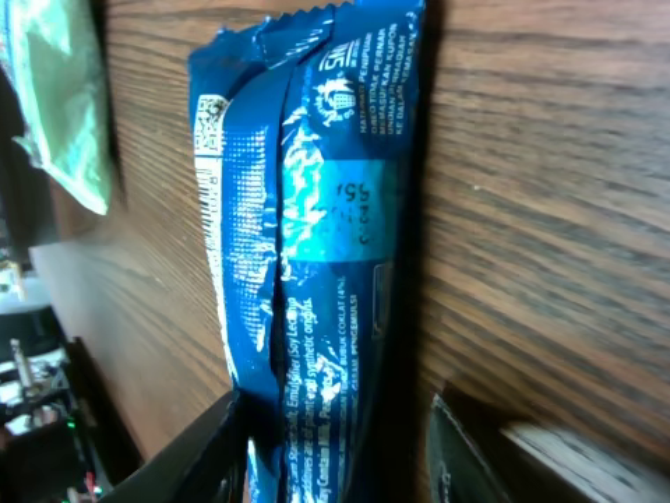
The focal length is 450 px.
Query: Estimate the distance from the camera to the spot at (420, 25).
a: 16.4 cm
b: 3.6 cm
c: 7.7 cm
Result: c
Query: Range to the spot at (517, 227)?
a: 7.4 cm
b: 10.7 cm
c: 15.4 cm
d: 22.1 cm
Result: a
Query: Estimate the real-world distance between the spot at (420, 25) and the spot at (380, 185).
Result: 2.8 cm
Query: The spot at (172, 359) is further than the spot at (568, 431) by how much?
a: 11.4 cm
b: 16.5 cm
Result: b
Query: the depth at the spot at (380, 185)?
a: 67.3 cm
b: 32.5 cm
c: 15.7 cm
d: 7.6 cm
Result: d
Query: Checking: how far is the spot at (559, 380) from the spot at (517, 227)?
a: 5.3 cm
b: 2.6 cm
c: 10.9 cm
d: 22.3 cm
Result: b
Query: The spot at (568, 431) is how far from the spot at (172, 359)?
a: 20.9 cm
b: 11.4 cm
Result: a
Query: What's the distance to the spot at (485, 260) from the camera position?
a: 15.1 cm
b: 28.4 cm
c: 8.0 cm
Result: c
